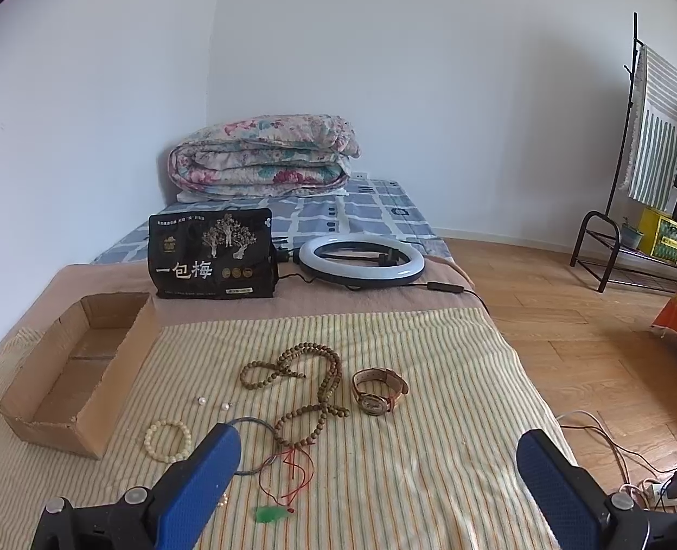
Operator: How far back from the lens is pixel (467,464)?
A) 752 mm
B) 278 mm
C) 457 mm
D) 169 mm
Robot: B) 278 mm
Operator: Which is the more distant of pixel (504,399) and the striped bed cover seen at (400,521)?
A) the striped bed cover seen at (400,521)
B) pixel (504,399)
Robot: B) pixel (504,399)
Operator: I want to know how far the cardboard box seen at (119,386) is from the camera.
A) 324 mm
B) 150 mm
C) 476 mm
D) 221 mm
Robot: A) 324 mm
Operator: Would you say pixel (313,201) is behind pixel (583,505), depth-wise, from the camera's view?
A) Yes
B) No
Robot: A) Yes
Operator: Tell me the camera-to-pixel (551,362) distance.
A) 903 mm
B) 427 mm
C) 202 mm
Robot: A) 903 mm
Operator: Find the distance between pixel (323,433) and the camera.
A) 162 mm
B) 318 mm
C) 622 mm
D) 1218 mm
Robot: B) 318 mm
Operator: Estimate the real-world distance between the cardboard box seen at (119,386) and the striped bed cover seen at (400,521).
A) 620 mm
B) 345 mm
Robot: B) 345 mm
